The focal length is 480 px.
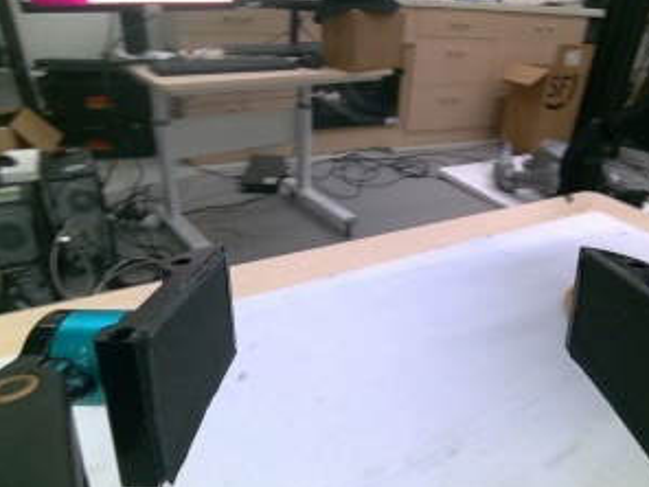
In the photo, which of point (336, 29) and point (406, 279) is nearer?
point (406, 279)

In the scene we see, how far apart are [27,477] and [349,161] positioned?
275.8 centimetres

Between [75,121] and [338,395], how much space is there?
265.0 cm

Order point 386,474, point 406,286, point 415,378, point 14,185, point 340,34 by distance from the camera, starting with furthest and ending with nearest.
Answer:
point 340,34
point 14,185
point 406,286
point 415,378
point 386,474

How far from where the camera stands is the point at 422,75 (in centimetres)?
287.1

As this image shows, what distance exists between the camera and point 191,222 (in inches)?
77.91

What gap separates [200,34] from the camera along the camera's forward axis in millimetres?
2344

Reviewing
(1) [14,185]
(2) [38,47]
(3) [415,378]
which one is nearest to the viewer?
(3) [415,378]

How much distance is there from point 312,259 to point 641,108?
0.324 metres

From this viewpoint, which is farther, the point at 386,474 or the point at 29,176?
the point at 29,176

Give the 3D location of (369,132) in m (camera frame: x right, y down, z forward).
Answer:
(0.282, -0.680, 2.926)

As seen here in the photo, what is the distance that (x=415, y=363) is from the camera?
35.0 centimetres

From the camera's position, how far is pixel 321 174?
2538mm

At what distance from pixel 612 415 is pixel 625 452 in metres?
0.030

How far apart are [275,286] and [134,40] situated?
145.9 centimetres

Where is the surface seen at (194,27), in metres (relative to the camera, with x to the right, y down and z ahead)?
(-0.616, -1.029, 2.323)

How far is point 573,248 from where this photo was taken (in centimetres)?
51.2

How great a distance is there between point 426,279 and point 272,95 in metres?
2.379

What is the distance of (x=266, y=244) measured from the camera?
182.8 centimetres

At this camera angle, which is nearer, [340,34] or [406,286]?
[406,286]

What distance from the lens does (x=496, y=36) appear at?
291.2 centimetres

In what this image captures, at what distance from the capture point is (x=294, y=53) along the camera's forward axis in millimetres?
1731

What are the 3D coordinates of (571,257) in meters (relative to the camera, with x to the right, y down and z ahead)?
(0.266, 0.015, 0.495)
